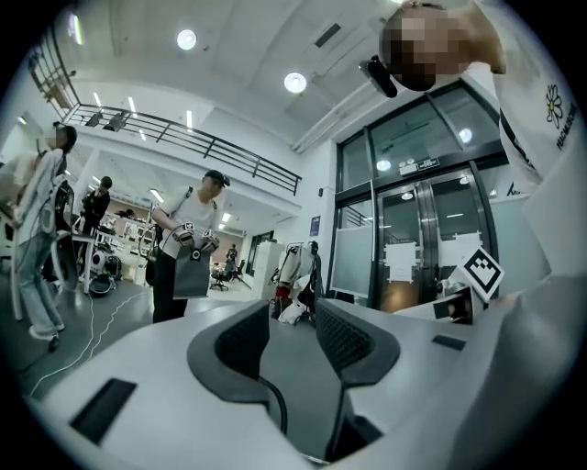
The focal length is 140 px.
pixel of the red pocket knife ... not found
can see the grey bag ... yes
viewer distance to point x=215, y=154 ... 2.92 m
